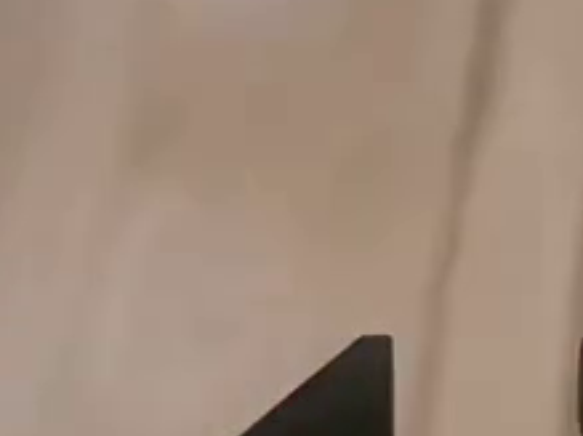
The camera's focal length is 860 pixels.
How far does the spot at column 563, row 142 lie from the point of view of this shot?
[A] 49.9 cm
[B] 84.3 cm
[C] 17.5 cm
[D] 29.5 cm
[D] 29.5 cm

what is distance of the spot at column 416, row 424 to the camera
[A] 80.5 cm
[B] 26.9 cm
[C] 38.8 cm
[D] 55.9 cm
[B] 26.9 cm

Work out how far the spot at column 491, row 43 is from the camera's viewpoint.
[A] 57.7 cm
[B] 16.2 cm
[C] 8.5 cm
[D] 30.5 cm
[D] 30.5 cm

